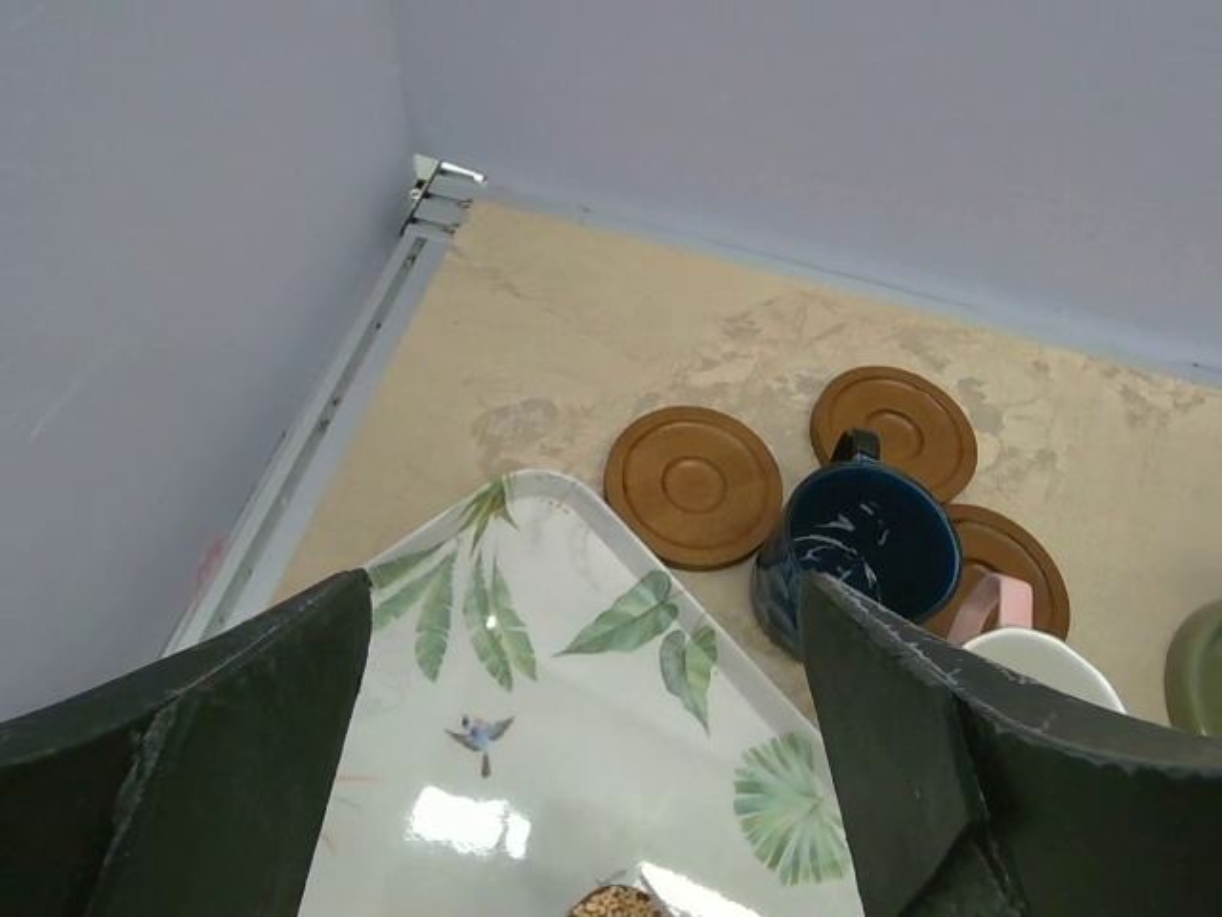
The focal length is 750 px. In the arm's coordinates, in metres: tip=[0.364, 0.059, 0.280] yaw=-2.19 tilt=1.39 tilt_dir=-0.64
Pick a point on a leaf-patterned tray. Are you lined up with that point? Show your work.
Leaf-patterned tray: at (562, 730)
Where the gripper would land, going straight down: (553, 785)
Gap right in the image ≈ 0.004 m
Gap up in the image ≈ 0.026 m
Image right, in the arm's axes = (cos(yaw), sin(yaw)) = (cos(-2.19), sin(-2.19)) = (-0.580, -0.814)
Image up, in the arm's axes = (-sin(yaw), cos(yaw)) = (0.814, -0.580)
Move = gap right × image right + gap up × image up = 0.004 × (-0.580, -0.814) + 0.026 × (0.814, -0.580) = (0.019, -0.018) m
Goal = tip + move = (0.364, 0.059) + (0.019, -0.018) = (0.383, 0.041) m
Distance to move = √(0.019² + (-0.018)²) = 0.026 m
Lined up (within 0.02 m)? 0.026 ≥ 0.02, so no
